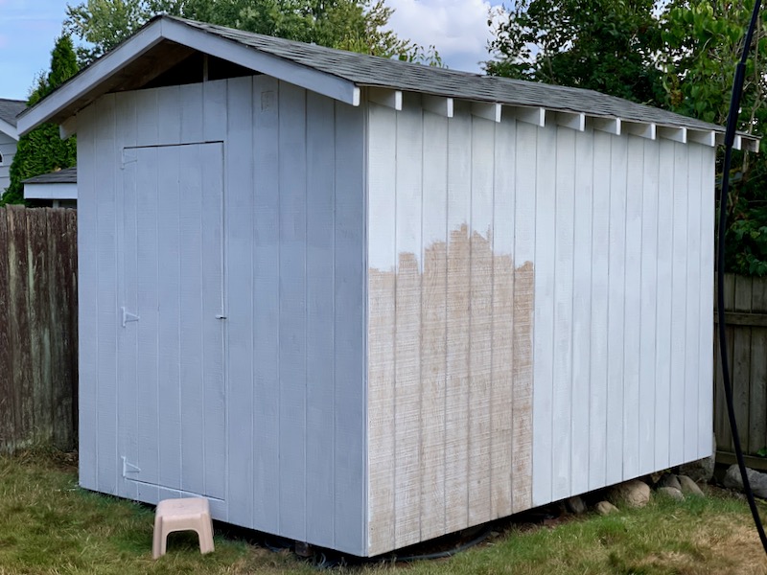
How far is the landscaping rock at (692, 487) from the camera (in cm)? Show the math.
Edges: (678, 475), (702, 497)
True size ≈ 24.0 cm
Size in the image = sqrt((702 - 678)^2 + (497 - 475)^2) = 33 px
Focal length ≈ 1020 px
Depth = focal length * true size / size in the image = 1020 * 24.0 / 33 = 741.8 cm
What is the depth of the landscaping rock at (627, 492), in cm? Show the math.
Edges: (609, 494), (650, 494)
True size ≈ 28.6 cm
Size in the image = 650 - 609 = 41 px
Depth = focal length * true size / size in the image = 1020 * 28.6 / 41 = 711.5 cm
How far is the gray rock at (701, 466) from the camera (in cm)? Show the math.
Edges: (680, 473), (715, 438)
True size ≈ 38.7 cm
Size in the image = sqrt((715 - 680)^2 + (473 - 438)^2) = 49 px
Depth = focal length * true size / size in the image = 1020 * 38.7 / 49 = 805.6 cm
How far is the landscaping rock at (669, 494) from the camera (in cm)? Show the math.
Edges: (657, 488), (684, 498)
True size ≈ 20.3 cm
Size in the image = sqrt((684 - 657)^2 + (498 - 488)^2) = 29 px
Depth = focal length * true size / size in the image = 1020 * 20.3 / 29 = 714.0 cm
